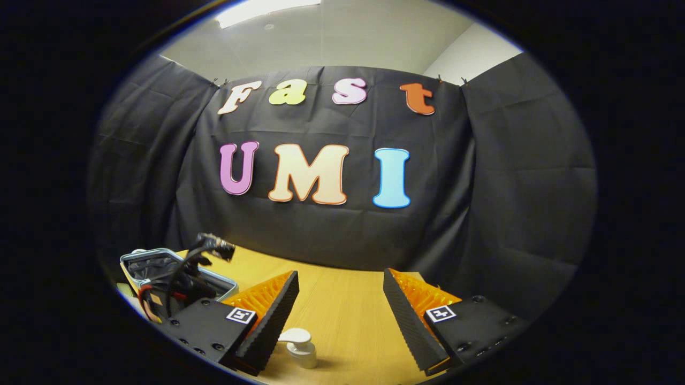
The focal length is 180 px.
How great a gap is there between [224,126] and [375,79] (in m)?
1.04

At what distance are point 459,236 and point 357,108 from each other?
99.3cm

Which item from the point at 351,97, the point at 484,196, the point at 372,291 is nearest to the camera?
the point at 372,291

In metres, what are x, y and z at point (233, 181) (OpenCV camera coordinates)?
(-0.596, -0.094, 0.796)

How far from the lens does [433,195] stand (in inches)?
30.73

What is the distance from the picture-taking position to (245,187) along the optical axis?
2.597ft

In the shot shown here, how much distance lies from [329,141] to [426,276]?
98.7 centimetres

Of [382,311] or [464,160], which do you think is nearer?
[382,311]

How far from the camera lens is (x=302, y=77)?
0.86 meters

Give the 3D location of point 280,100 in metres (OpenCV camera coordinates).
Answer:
(-0.384, -0.668, 0.846)

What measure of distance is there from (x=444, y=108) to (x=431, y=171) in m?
0.52

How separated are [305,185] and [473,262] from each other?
3.317ft

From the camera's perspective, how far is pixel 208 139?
2.678 ft

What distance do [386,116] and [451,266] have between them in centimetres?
103.8

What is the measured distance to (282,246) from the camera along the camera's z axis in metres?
0.80

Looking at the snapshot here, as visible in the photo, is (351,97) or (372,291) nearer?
(372,291)

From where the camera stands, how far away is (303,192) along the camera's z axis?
0.81m

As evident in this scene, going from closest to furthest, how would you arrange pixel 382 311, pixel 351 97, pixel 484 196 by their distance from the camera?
pixel 382 311
pixel 484 196
pixel 351 97

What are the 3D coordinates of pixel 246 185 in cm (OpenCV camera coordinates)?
(-50.2, -6.4, 79.2)

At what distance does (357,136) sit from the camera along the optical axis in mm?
829

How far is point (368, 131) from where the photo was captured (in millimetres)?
828

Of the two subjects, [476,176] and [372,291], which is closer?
[372,291]

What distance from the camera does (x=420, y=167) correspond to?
2.619 feet
